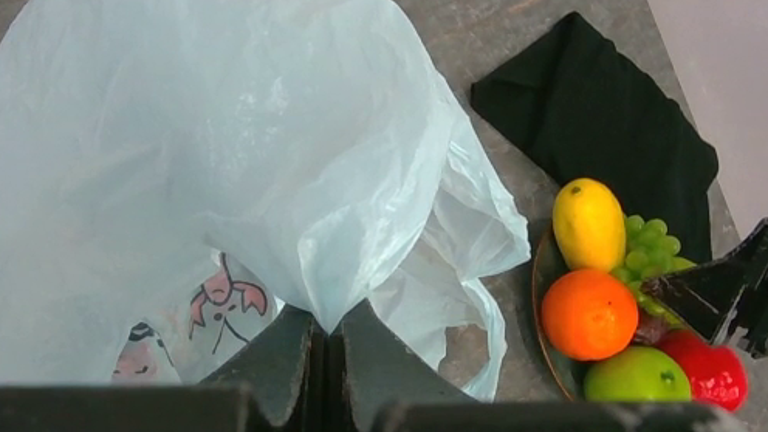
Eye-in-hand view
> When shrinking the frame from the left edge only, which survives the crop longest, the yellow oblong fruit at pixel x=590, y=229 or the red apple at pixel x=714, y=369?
the red apple
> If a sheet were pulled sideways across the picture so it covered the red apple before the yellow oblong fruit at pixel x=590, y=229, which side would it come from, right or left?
right
